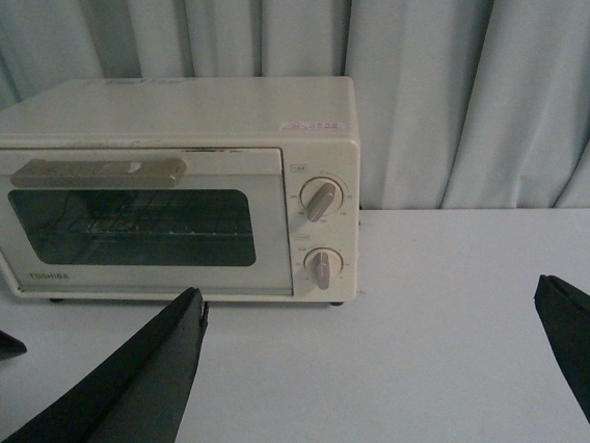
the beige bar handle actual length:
13.5 cm
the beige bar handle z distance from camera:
31.9 cm
